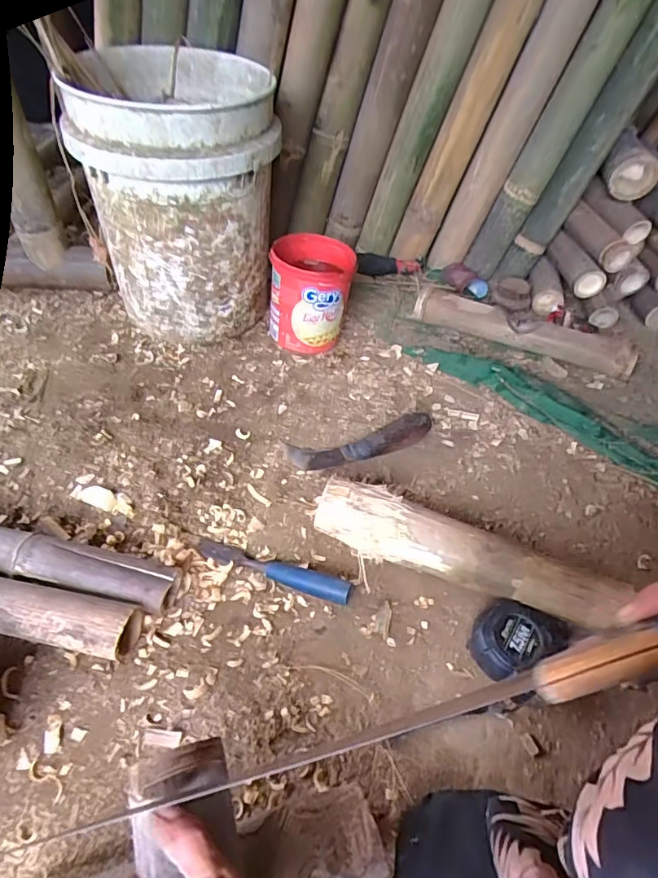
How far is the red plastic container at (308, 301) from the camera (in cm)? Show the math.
Edge pixels: (312, 233), (312, 355)
Real size parallel to the image plane: about 21.6 cm
Size in the image = 355 - 233 = 122 px
Focal length: about 500 px
Distance from the camera = focal length * real size / size in the image = 500 * 21.6 / 122 = 88.5 cm
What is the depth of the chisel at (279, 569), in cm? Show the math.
Edge pixels: (188, 542), (353, 590)
Real size parallel to the image plane: about 19.9 cm
Size in the image = sqrt((353 - 188)^2 + (590 - 542)^2) = 172 px
Distance from the camera = focal length * real size / size in the image = 500 * 19.9 / 172 = 57.8 cm
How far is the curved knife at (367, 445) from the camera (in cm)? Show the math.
Edge pixels: (288, 460), (432, 422)
Real size parallel to the image plane: about 21.5 cm
Size in the image = sqrt((432 - 288)^2 + (460 - 422)^2) = 149 px
Distance from the camera = focal length * real size / size in the image = 500 * 21.5 / 149 = 72.1 cm
